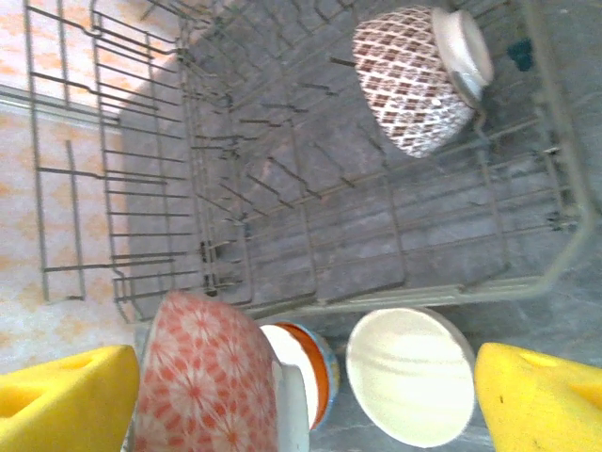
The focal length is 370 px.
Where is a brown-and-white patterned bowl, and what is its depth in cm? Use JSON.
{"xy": [419, 108], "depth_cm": 24.5}
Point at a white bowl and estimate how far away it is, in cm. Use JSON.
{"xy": [410, 360], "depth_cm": 33.6}
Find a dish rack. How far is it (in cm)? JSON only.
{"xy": [275, 204], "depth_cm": 50.1}
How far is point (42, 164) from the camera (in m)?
0.773
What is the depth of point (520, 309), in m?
0.308
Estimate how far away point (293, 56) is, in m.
0.486
